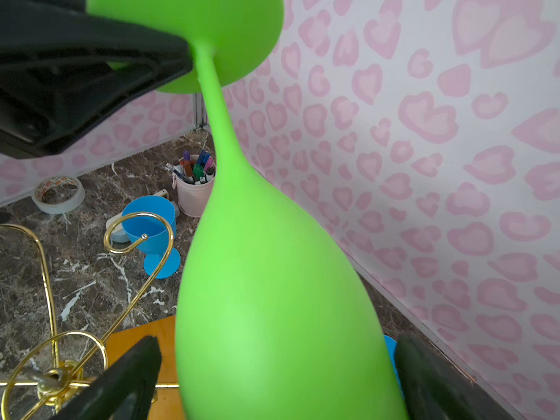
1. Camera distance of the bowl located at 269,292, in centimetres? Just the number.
6.8
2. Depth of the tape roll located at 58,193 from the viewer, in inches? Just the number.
22.2
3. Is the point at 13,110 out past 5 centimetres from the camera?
Yes
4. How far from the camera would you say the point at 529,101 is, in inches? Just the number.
13.5
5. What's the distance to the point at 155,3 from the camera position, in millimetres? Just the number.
77
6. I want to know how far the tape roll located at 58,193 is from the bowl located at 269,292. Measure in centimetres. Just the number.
71.8
